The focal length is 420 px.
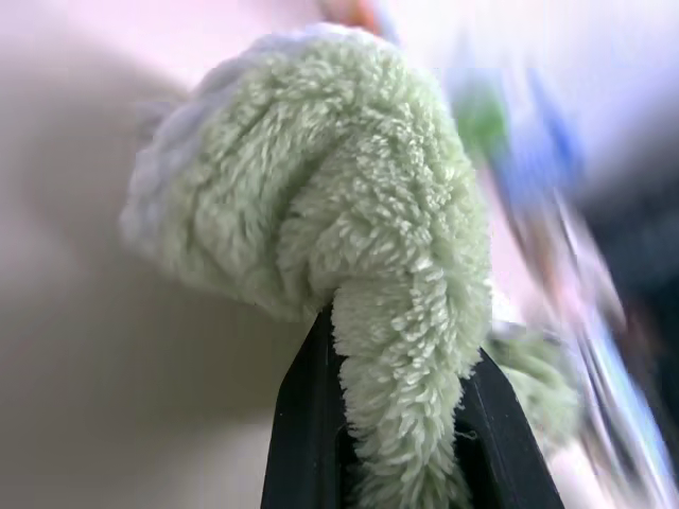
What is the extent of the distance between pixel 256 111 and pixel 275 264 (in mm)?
26

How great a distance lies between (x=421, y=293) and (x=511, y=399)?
22 mm

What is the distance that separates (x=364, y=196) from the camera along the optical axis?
64mm

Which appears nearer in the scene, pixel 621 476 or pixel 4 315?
pixel 4 315

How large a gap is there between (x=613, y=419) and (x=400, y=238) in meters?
0.429

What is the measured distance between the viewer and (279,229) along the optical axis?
0.074 metres

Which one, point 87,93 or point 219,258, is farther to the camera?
point 87,93

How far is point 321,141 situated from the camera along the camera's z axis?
70 mm

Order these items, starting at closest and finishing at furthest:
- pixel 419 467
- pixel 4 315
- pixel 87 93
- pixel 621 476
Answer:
pixel 419 467, pixel 4 315, pixel 87 93, pixel 621 476

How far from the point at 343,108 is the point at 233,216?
26 mm

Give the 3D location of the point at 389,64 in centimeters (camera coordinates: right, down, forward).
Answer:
(0.8, -3.2, 7.0)

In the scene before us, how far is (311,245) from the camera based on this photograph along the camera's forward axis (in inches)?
2.74

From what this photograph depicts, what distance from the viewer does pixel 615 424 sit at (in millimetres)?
379

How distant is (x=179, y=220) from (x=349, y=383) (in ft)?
0.135

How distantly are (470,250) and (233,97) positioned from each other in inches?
1.82

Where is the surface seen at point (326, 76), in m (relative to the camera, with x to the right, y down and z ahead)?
(-0.002, -0.030, 0.068)

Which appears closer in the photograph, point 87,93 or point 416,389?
point 416,389

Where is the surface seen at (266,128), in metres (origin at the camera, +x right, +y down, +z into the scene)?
(-0.012, -0.021, 0.068)

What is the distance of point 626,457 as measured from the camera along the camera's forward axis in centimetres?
37.2

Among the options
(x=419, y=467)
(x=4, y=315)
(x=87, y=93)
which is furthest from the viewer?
(x=87, y=93)

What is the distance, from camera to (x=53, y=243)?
0.333ft

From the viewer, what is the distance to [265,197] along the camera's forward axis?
71 millimetres

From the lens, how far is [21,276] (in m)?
0.094
